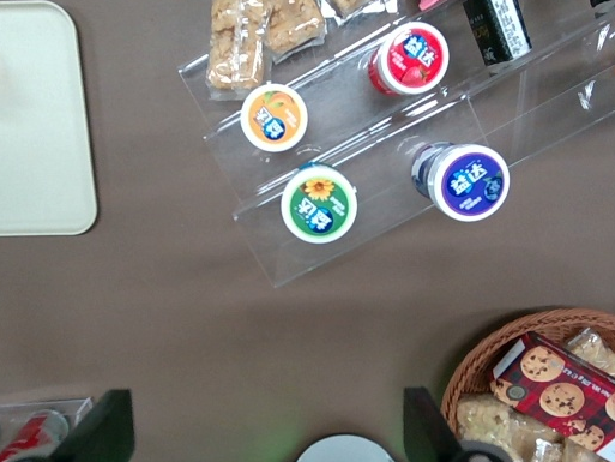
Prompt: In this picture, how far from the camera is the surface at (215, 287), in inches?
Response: 23.1 in from the camera.

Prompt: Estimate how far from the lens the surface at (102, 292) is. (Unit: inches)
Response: Around 23.1 in.

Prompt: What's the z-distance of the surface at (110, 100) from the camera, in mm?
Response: Approximately 536 mm.

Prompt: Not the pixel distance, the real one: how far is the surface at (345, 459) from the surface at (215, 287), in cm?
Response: I get 28.4 cm.

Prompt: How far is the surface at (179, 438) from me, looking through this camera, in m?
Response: Roughly 0.635 m from the viewpoint.

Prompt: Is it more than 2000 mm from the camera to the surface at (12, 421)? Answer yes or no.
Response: No.

